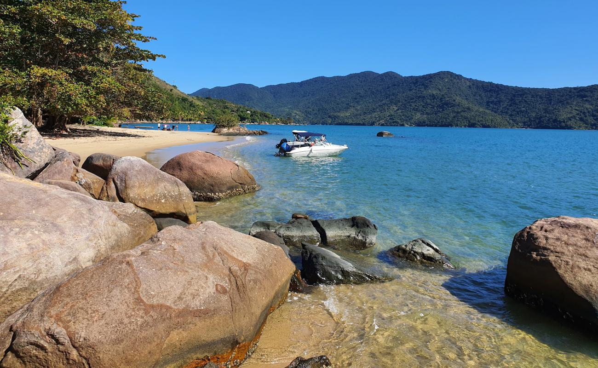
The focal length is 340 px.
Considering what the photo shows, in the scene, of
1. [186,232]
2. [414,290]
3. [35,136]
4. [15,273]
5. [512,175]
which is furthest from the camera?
[512,175]

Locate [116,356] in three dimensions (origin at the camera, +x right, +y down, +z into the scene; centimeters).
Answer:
(-168, 159, 315)

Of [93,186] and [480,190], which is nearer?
[93,186]

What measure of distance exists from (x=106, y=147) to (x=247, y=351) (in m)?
21.9

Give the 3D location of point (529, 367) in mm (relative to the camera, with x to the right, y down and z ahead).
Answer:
(3016, 2407, 4473)

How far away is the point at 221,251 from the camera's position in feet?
14.6

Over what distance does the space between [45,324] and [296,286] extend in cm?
385

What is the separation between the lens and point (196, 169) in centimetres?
1223

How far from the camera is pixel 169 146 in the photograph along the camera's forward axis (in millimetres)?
30031

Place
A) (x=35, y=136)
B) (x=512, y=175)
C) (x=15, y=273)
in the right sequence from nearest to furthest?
(x=15, y=273) < (x=35, y=136) < (x=512, y=175)

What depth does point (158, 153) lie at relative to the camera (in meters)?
23.4

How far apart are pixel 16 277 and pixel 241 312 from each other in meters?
2.46

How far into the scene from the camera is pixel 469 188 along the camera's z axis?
17.0m

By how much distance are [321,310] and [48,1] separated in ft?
81.3

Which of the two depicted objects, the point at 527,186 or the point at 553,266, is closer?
the point at 553,266

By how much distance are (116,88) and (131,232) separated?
2119 centimetres

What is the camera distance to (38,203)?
4.33 metres

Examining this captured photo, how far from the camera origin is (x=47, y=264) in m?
3.94

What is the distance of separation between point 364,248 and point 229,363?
529 centimetres

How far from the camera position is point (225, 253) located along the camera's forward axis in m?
4.46

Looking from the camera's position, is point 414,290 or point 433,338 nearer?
point 433,338

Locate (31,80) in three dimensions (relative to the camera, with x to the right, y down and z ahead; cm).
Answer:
(-1421, -551, 1814)

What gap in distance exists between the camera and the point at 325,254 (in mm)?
6945
